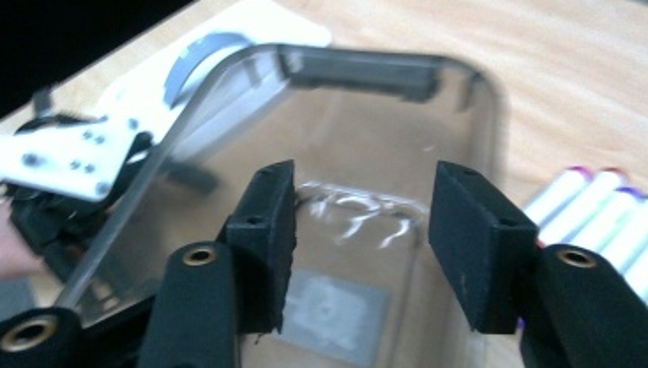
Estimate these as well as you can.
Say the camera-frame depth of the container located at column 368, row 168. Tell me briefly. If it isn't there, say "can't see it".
About 32.6 centimeters from the camera.
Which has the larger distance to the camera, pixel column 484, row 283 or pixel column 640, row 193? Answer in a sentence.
Pixel column 640, row 193, it's more distant.
